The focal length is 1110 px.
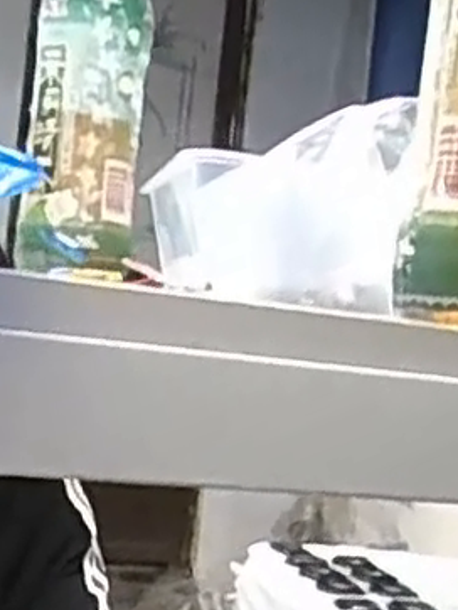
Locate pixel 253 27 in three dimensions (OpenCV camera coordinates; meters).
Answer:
(0.064, -0.686, 2.806)

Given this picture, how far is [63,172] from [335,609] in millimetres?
394

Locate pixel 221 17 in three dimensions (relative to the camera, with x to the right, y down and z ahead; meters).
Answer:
(-0.016, -0.723, 2.863)

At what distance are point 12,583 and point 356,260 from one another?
69.3cm

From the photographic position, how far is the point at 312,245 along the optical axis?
568mm

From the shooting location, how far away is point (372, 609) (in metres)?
0.82

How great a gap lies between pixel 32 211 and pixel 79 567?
613 millimetres

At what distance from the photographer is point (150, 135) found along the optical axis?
2.74 m

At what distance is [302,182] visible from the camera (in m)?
0.62

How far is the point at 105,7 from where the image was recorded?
0.62m

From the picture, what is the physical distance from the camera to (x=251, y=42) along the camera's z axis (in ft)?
9.21

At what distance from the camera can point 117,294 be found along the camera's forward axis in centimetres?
38.6

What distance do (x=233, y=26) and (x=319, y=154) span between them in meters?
2.28

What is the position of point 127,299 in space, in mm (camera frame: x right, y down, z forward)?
(-35, -2, 385)

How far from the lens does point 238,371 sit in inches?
14.34

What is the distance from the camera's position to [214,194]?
60.7 cm
